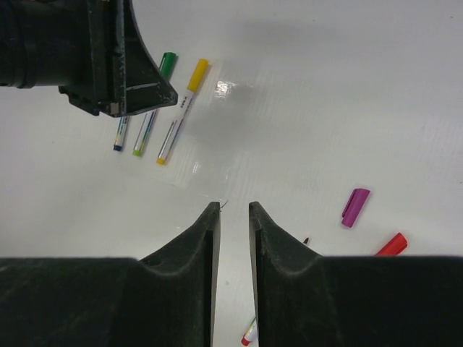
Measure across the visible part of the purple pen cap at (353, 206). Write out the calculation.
Actual span: about 4.0 cm
Edges: (345, 224), (363, 188)
Span in pixels = sqrt((363 - 345)^2 + (224 - 188)^2) = 40 px
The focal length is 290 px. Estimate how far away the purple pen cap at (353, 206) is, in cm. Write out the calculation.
Distance = focal length * actual span / span in pixels = 290 * 4.0 / 40 = 29.0 cm
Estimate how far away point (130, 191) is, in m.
0.375
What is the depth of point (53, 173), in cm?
42.1
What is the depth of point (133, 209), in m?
0.371
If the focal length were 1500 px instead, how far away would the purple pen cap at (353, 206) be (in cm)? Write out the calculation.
Distance = focal length * actual span / span in pixels = 1500 * 4.0 / 40 = 150.0 cm
